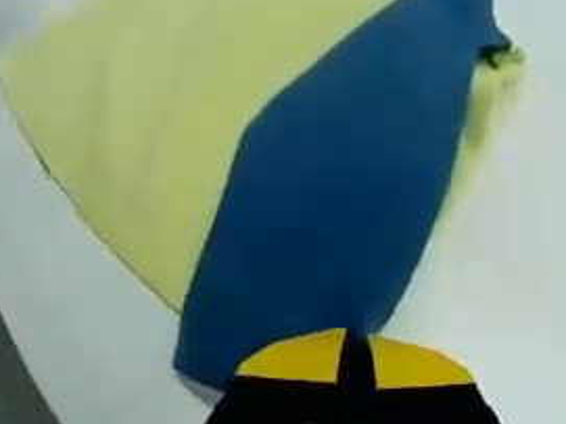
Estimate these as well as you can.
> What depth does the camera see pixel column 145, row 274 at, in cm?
About 19.1cm.
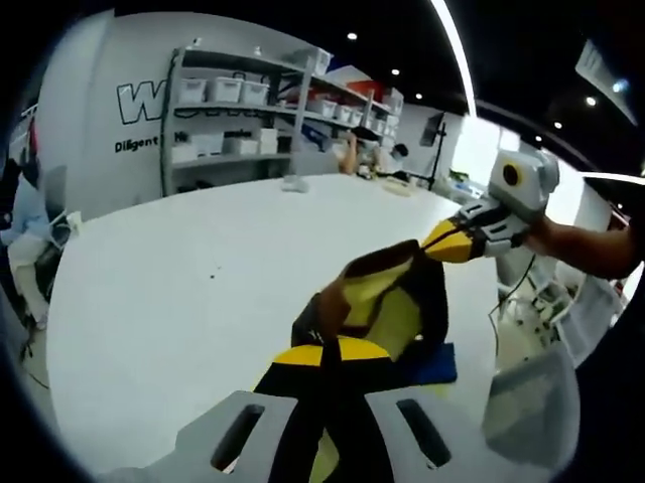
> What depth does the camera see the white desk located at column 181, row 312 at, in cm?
About 30.5cm.
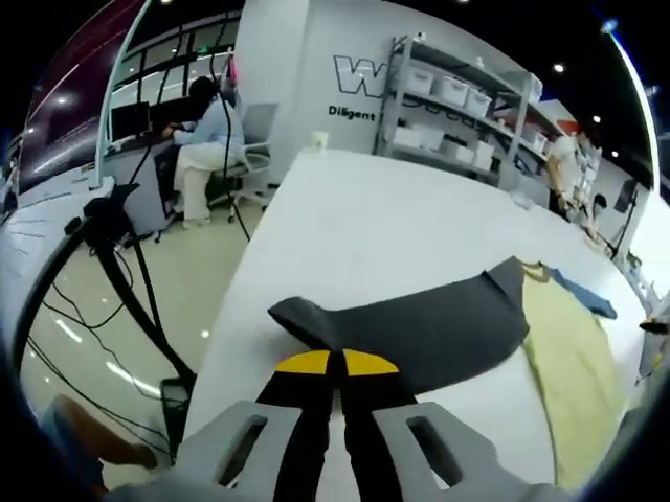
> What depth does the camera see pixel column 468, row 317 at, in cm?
About 22.2cm.
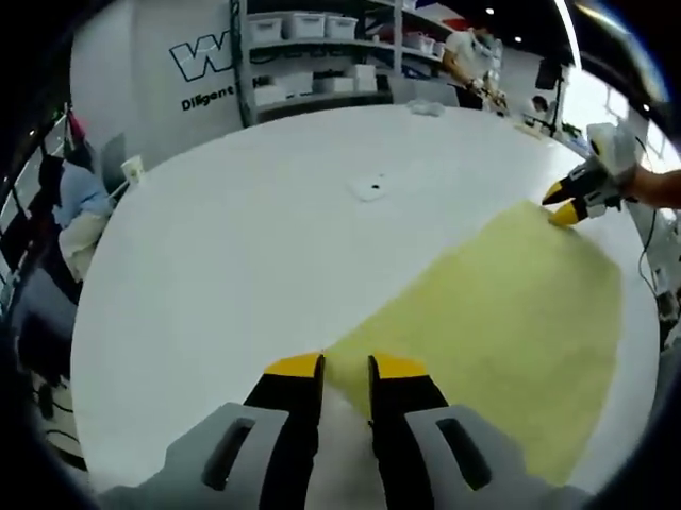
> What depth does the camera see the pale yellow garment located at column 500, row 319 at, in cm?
About 13.6cm.
